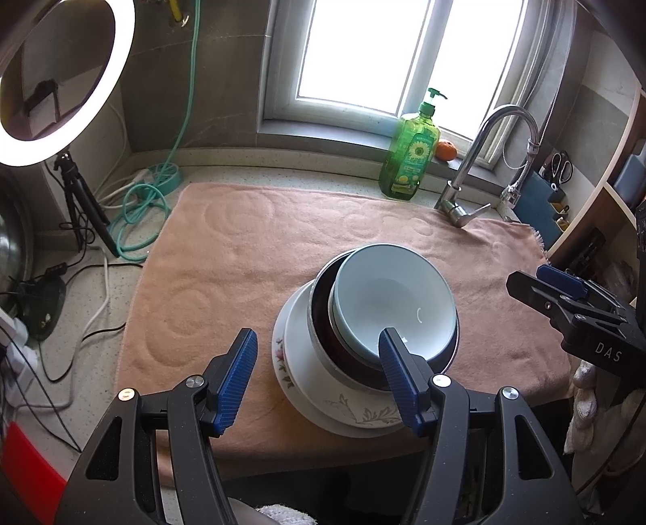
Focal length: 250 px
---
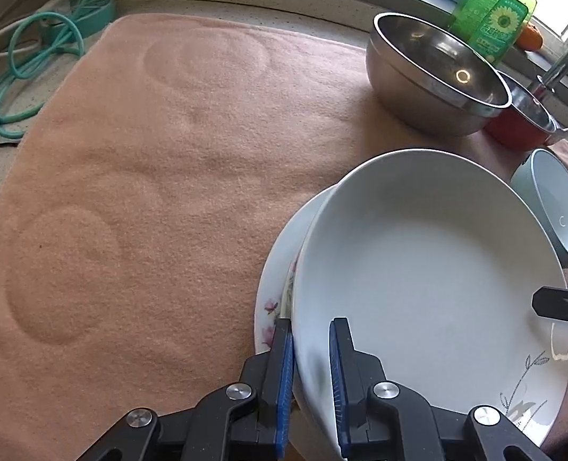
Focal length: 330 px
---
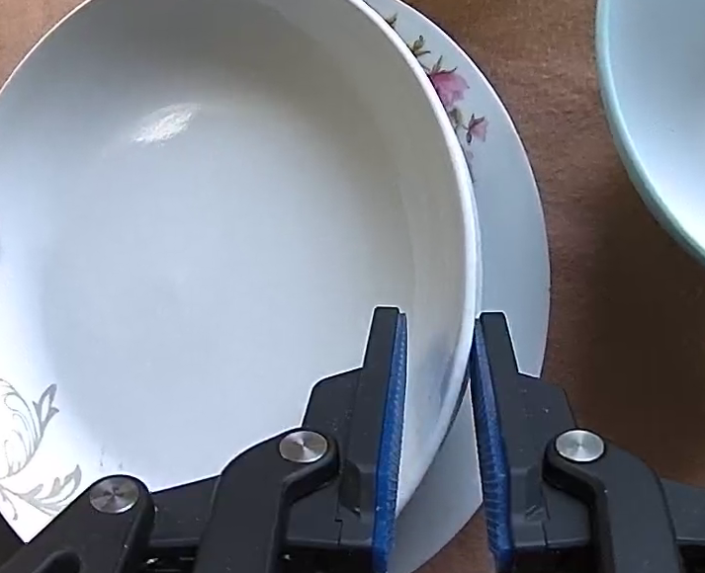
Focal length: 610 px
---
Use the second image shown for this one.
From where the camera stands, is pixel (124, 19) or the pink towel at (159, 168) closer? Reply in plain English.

the pink towel at (159, 168)

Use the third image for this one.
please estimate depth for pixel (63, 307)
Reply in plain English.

Close to 18.3 cm.

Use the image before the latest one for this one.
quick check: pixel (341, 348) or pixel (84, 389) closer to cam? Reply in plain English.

Pixel (341, 348) is closest.

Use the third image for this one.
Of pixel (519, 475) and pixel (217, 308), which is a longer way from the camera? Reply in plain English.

Pixel (217, 308).

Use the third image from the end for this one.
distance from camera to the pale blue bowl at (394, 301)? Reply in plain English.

Around 21.1 cm.

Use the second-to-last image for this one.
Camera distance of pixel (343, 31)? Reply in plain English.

Around 41.4 cm.

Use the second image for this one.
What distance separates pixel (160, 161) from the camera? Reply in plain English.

Estimated at 20.4 cm.

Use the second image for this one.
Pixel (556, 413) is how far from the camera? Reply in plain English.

The camera is 11.5 cm from pixel (556, 413).

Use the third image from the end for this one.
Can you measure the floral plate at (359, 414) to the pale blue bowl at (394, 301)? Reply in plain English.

11.2 cm

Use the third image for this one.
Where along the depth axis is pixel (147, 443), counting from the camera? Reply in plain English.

16.9 cm or so.

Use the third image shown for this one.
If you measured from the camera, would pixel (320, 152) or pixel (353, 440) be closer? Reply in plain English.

Pixel (353, 440), I think.

